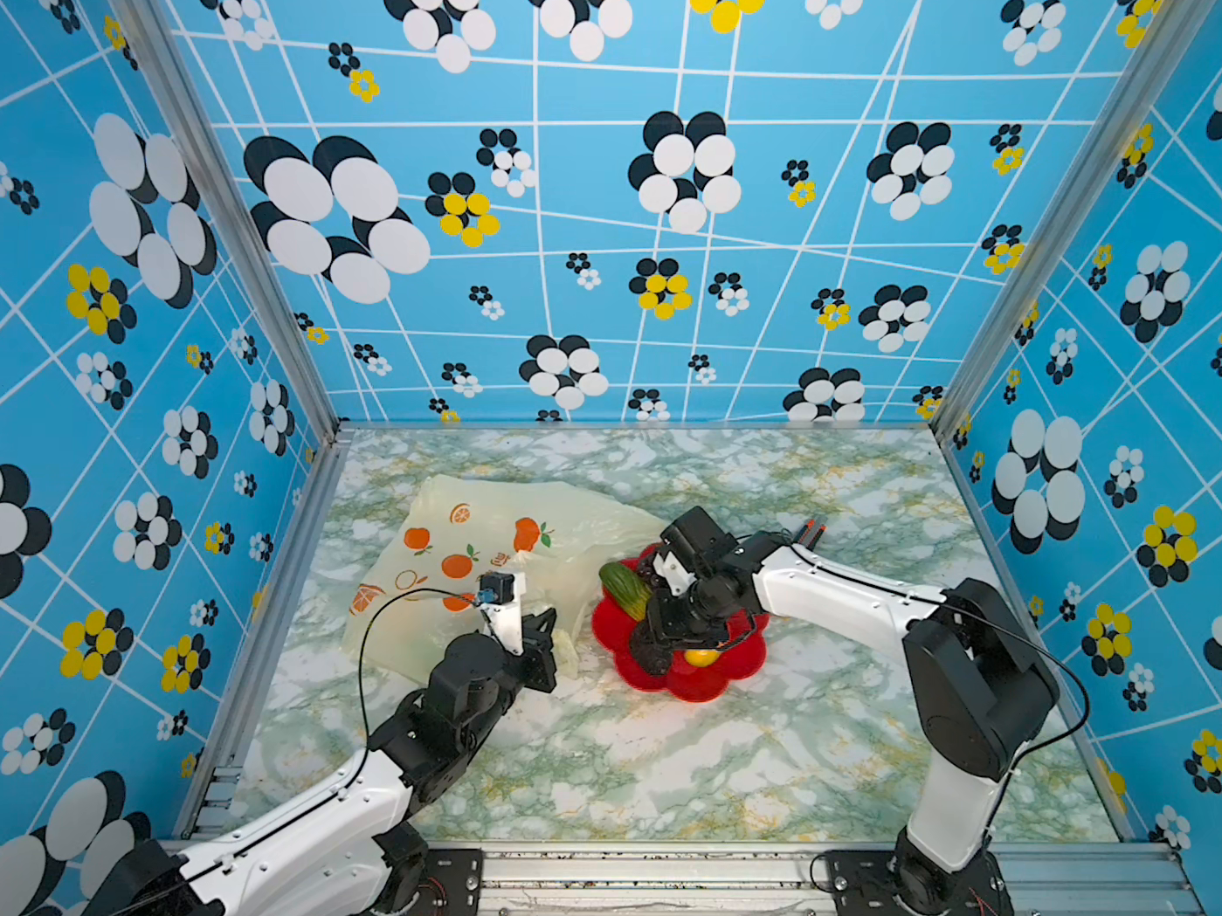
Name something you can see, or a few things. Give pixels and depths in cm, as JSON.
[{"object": "green yellow mango", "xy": [623, 585], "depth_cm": 92.4}, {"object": "translucent cream plastic bag", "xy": [426, 543], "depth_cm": 99.7}, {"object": "aluminium front rail", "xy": [486, 897], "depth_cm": 75.4}]
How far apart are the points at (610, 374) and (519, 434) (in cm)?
20.7
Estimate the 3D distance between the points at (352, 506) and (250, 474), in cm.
16.6
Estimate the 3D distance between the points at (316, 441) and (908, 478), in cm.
111.4
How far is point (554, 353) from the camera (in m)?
1.148
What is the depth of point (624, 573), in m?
0.936
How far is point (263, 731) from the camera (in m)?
0.874
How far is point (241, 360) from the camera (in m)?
0.992
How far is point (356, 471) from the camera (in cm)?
116.8
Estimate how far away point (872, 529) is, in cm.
107.7
